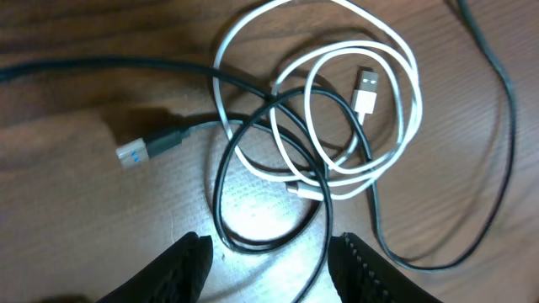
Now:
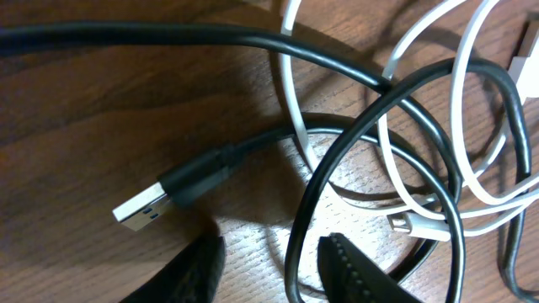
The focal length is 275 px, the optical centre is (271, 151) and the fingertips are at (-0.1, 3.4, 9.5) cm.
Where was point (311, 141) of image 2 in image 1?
[231, 127]
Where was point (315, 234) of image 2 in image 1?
[237, 193]
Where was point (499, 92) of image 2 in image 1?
[343, 108]
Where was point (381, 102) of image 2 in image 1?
[264, 106]
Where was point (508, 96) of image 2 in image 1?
[346, 110]
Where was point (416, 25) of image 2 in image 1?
[288, 67]
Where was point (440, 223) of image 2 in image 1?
[317, 188]
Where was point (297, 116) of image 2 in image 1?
[222, 111]
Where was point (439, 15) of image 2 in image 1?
[300, 62]
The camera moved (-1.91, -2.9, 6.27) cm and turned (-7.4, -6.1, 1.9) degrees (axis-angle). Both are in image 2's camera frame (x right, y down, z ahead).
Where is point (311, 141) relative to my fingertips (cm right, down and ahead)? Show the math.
Same point in image 1: (231, 127)
Lens distortion: small
With the camera's turn undone = (231, 127) rotated by (7.4, 6.1, -1.9) degrees = (259, 92)
Shift in x = 259 - 311 = -52 px
Pixels from centre = 259 - 271 = -12 px
Depth = (focal length * move right - pixels from centre * move ahead) / shift = (275 * (-1.91) - (-12) * 6.27) / (-52) = (-525.25 - (-75.24)) / (-52) = -450.01 / (-52) = 8.7 cm
Right of the camera = (x - centre x) * depth / focal length = (311 - 271) * 8.7 / 275 = 1.3 cm
Down from the camera = (y - centre y) * depth / focal length = (141 - 151) * 8.7 / 275 = -0.3 cm
From the fingertips = (right, down, depth) - fingertips = (1.3, -0.3, 8.7) - (-0.1, 3.4, 9.5) = (1.4, -3.7, -0.8) cm
Would closing now pinch that exact spot? no
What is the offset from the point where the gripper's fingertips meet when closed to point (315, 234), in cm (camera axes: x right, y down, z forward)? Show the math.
Same point in image 1: (237, 193)
Lens distortion: small
With the camera's turn undone = (237, 193) rotated by (7.4, 6.1, -1.9) degrees = (267, 158)
Shift in y = 158 - 234 = -76 px
Pixels from centre = 158 - 151 = 7 px
Depth = (focal length * move down - pixels from centre * move ahead) / shift = (275 * (-2.9) - 7 * 6.27) / (-76) = (-797.5 - 43.89) / (-76) = -841.39 / (-76) = 11.1 cm
Right of the camera = (x - centre x) * depth / focal length = (315 - 271) * 11.1 / 275 = 1.8 cm
Down from the camera = (y - centre y) * depth / focal length = (234 - 151) * 11.1 / 275 = 3.4 cm
From the fingertips = (right, down, depth) - fingertips = (1.8, 3.4, 11.1) - (-0.1, 3.4, 9.5) = (1.9, 0.0, 1.6) cm
Would closing now pinch that exact spot? maybe
